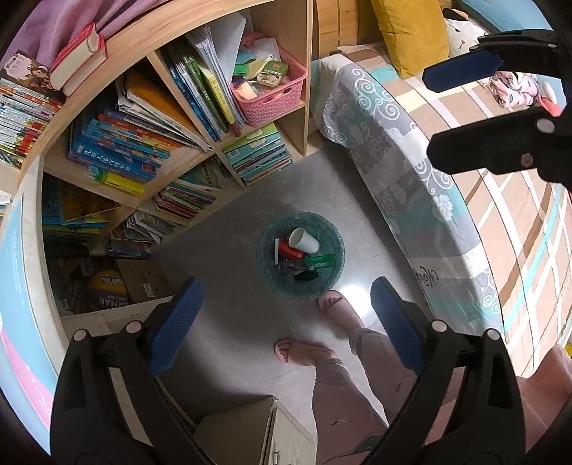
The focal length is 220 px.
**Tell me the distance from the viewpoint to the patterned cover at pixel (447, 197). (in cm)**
~42.2 centimeters.

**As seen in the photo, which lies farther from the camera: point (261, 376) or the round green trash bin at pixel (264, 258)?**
Point (261, 376).

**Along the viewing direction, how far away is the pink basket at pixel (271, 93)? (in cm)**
~41.8 centimeters.

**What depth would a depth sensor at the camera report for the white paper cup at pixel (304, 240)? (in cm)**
~67.9 centimeters.

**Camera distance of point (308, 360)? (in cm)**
~71.5 centimeters.

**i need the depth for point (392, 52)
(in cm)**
~44.1 centimeters.

